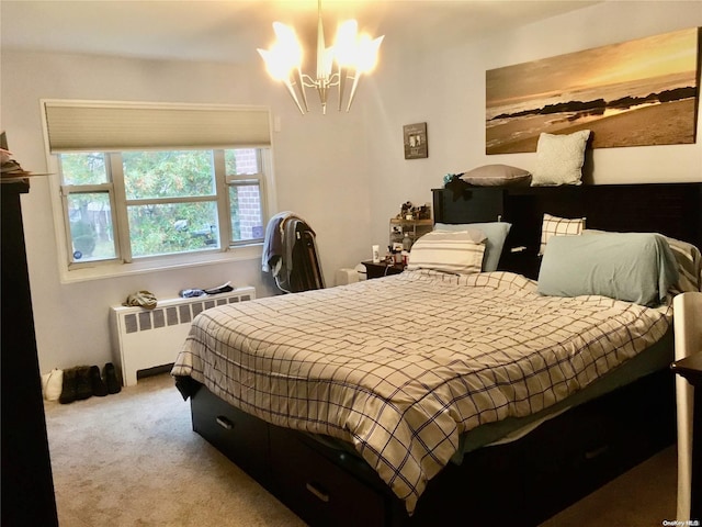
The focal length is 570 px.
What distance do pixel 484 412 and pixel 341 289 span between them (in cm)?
167

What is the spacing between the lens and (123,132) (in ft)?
13.6

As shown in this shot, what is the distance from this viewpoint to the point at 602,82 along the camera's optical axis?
3.37 m

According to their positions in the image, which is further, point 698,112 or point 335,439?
point 698,112

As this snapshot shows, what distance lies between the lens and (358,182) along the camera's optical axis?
536 centimetres

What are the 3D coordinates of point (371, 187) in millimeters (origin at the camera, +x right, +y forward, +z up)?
(191, 5363, 719)

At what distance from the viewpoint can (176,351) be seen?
14.1ft

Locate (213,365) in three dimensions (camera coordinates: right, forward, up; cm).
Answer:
(-68, 281, -50)

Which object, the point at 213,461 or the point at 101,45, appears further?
the point at 101,45

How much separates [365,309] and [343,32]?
137 cm

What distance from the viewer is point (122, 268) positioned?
4.33 m

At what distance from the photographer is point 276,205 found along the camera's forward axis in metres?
4.93

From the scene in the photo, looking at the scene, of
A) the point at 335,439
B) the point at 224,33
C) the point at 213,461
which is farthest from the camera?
the point at 224,33

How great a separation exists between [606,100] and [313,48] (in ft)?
6.32

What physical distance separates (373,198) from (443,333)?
304cm

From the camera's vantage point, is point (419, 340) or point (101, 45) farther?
point (101, 45)

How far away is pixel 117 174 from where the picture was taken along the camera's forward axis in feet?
14.0

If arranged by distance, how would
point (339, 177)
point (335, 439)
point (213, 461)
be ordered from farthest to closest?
point (339, 177)
point (213, 461)
point (335, 439)

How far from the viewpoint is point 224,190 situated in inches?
187

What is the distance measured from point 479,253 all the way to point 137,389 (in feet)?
8.39

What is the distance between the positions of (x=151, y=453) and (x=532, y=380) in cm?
204

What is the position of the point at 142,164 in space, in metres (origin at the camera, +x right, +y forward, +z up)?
(-1.61, 4.38, 0.76)

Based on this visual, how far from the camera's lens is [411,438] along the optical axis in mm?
1812
